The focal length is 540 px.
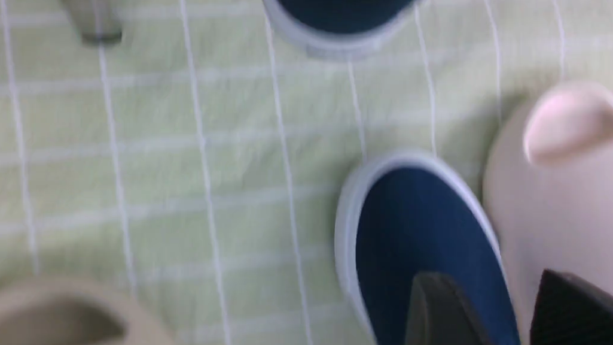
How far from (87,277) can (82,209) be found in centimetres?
3.6

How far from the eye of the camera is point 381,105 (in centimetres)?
33.0

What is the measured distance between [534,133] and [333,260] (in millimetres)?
139

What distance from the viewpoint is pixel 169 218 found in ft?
0.97

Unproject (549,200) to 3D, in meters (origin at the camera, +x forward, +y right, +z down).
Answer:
(0.295, 0.130, 0.015)

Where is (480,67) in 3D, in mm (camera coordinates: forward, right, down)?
(348, 110, -66)

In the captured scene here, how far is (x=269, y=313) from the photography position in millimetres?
306

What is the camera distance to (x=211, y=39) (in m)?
0.31

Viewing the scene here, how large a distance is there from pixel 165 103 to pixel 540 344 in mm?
238

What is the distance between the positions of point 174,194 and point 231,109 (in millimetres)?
58

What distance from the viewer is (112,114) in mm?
293

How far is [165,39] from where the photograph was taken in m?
0.30

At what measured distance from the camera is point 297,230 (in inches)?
12.31

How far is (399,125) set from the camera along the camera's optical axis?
332 mm

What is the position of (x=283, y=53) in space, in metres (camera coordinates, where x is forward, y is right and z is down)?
(0.319, -0.014, -0.070)

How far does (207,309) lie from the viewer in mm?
298

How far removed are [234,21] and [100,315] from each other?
178 mm

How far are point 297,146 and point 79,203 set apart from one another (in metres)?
0.12
